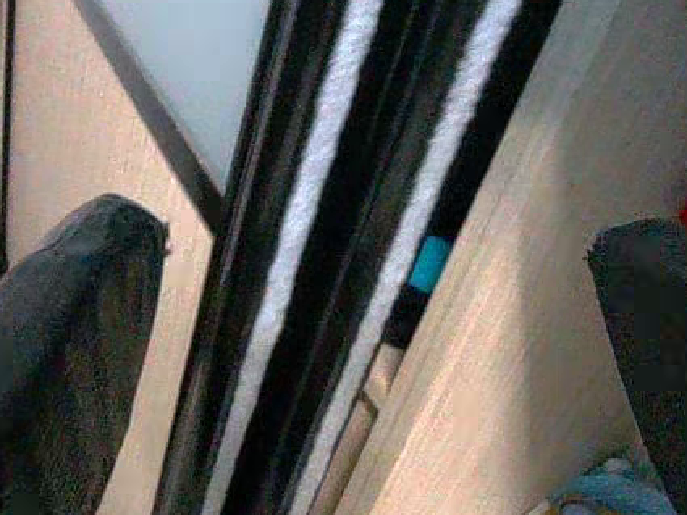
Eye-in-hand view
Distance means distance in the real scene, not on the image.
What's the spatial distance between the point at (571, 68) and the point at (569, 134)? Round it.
4 cm

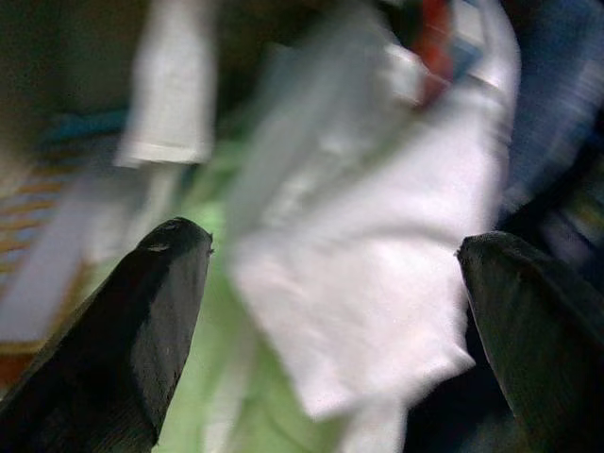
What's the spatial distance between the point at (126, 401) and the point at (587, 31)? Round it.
30 cm

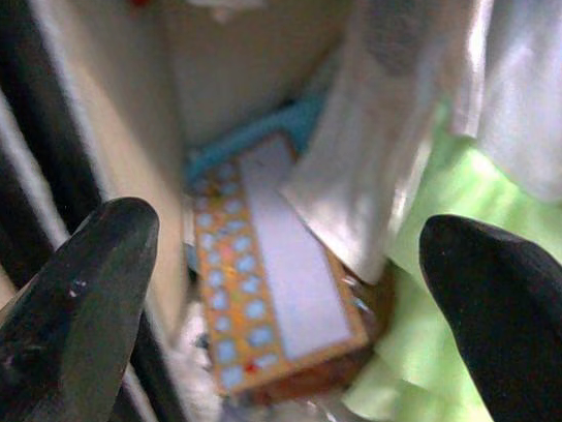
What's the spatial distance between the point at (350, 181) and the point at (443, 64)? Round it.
24 cm

